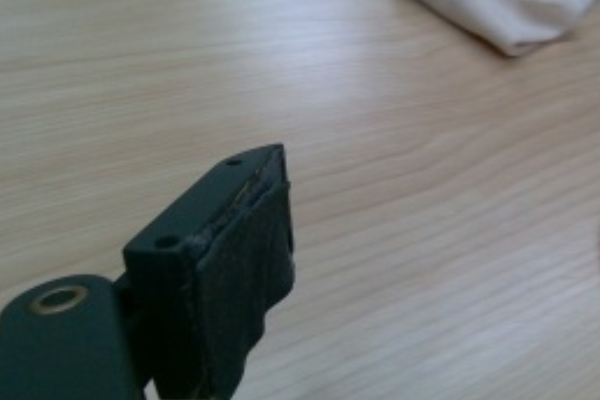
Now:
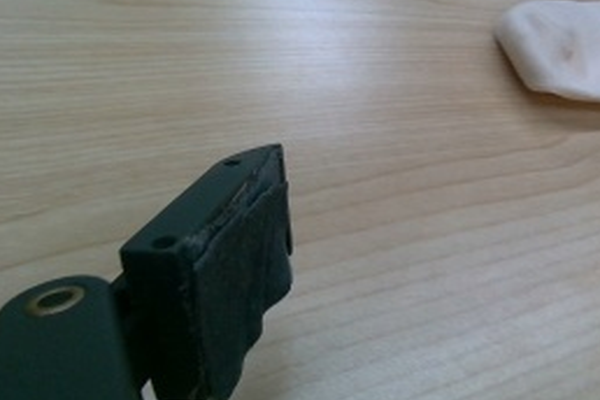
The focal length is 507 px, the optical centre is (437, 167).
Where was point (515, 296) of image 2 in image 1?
[352, 302]
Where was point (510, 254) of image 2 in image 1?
[354, 262]
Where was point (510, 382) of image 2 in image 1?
[336, 383]
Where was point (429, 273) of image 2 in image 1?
hidden
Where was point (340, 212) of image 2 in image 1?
hidden
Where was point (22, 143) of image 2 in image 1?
out of view
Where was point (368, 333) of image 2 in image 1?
hidden
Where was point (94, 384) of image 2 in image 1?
on the gripper
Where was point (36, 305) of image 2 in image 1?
on the gripper
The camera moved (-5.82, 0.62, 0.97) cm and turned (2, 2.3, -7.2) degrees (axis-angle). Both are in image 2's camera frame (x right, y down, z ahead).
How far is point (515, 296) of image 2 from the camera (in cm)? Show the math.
In image 1: (352, 302)
Lens distortion: small
Without the rotation = (352, 302) rotated by (-2, -2.3, 7.2) degrees = (312, 309)
Shift in x = 312 - 515 = -203 px
Pixels from centre = 312 - 437 = -125 px
Depth = (focal length * move right - pixels from centre * move ahead) / shift = (507 * (-5.82) - (-125) * 0.97) / (-203) = (-2950.74 - (-121.25)) / (-203) = -2829.49 / (-203) = 13.9 cm
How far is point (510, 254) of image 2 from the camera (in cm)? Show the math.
In image 1: (354, 262)
Lens distortion: small
Without the rotation = (354, 262) rotated by (-2, -2.3, 7.2) degrees = (320, 269)
Shift in x = 320 - 510 = -190 px
Pixels from centre = 320 - 437 = -117 px
Depth = (focal length * move right - pixels from centre * move ahead) / shift = (507 * (-5.82) - (-117) * 0.97) / (-190) = (-2950.74 - (-113.49)) / (-190) = -2837.25 / (-190) = 14.9 cm
